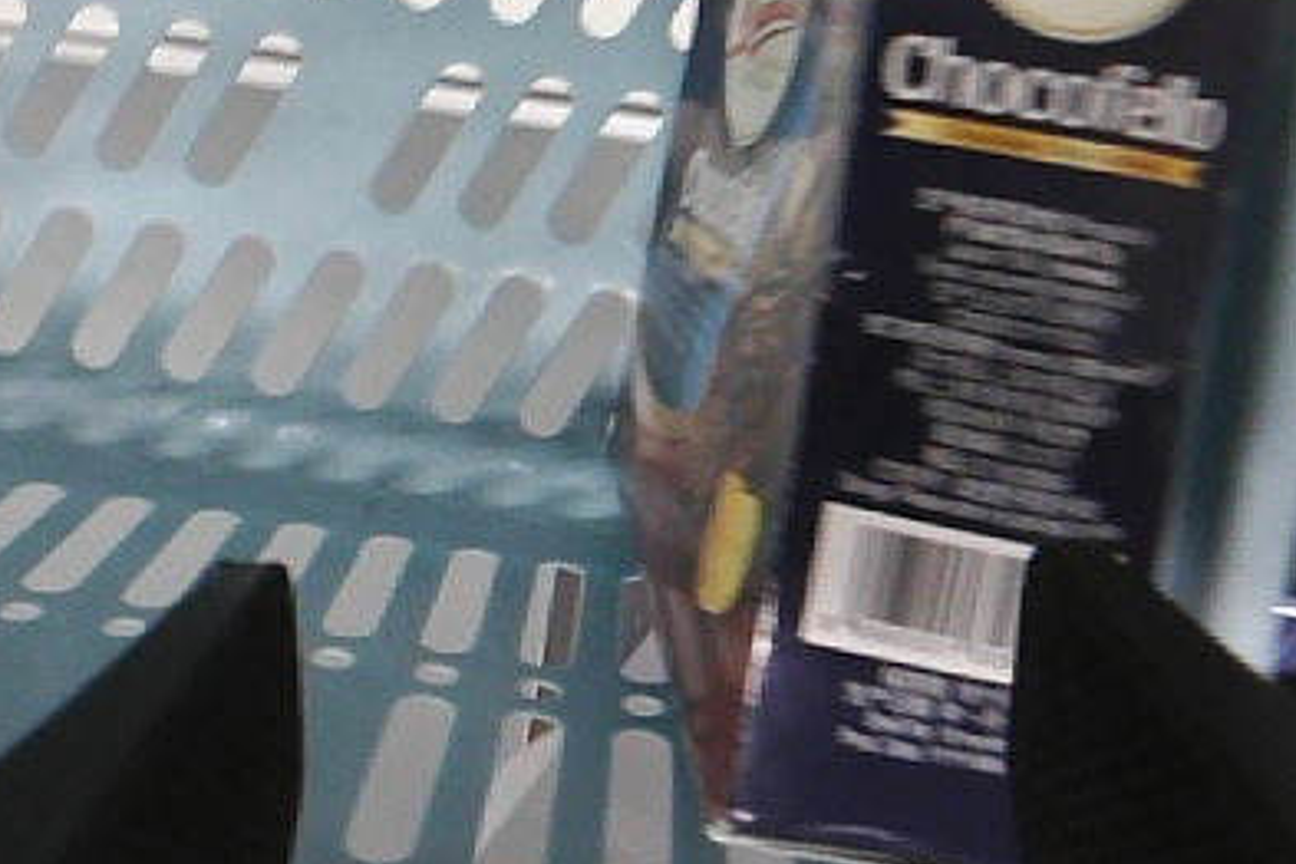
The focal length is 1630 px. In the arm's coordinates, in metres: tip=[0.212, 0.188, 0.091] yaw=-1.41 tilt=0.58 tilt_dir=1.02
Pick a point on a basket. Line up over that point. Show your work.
Basket: at (255, 159)
Where the gripper would land: (866, 565)
Offset right in the image ≈ -0.151 m
Offset up in the image ≈ 0.048 m
Image right, in the arm's axes = (cos(yaw), sin(yaw)) = (cos(-1.41), sin(-1.41)) = (0.160, -0.987)
Image up, in the arm's axes = (-sin(yaw), cos(yaw)) = (0.987, 0.160)
Move = offset right × image right + offset up × image up = -0.151 × (0.160, -0.987) + 0.048 × (0.987, 0.160) = (0.023, 0.157) m
Target = tip + move = (0.212, 0.188) + (0.023, 0.157) = (0.235, 0.345) m
Distance to move = √(0.023² + 0.157²) = 0.159 m
Lined up before moving (within 0.02 m)? 0.159 ≥ 0.02, so no
